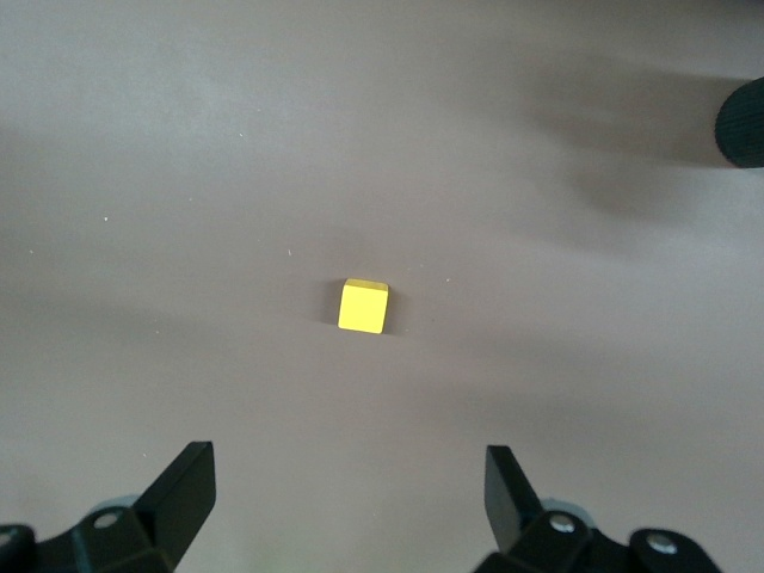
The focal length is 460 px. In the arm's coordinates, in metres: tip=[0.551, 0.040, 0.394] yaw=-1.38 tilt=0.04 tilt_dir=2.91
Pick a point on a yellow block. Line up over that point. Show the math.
Yellow block: pixel (364, 297)
Going straight down, the gripper lands at: (377, 294)
Offset right in the image ≈ -0.014 m
Offset up in the image ≈ -0.003 m
Image right, in the arm's axes = (cos(yaw), sin(yaw)) = (cos(-1.38), sin(-1.38)) = (0.190, -0.982)
Image up, in the arm's axes = (-sin(yaw), cos(yaw)) = (0.982, 0.190)
Move = offset right × image right + offset up × image up = -0.014 × (0.190, -0.982) + (-0.003) × (0.982, 0.190) = (-0.006, 0.013) m
Goal = tip + move = (0.551, 0.040) + (-0.006, 0.013) = (0.545, 0.053) m
Length of the move = √((-0.006)² + 0.013²) = 0.014 m
Lined up to begin with (within 0.02 m)? 0.014 < 0.02, so yes
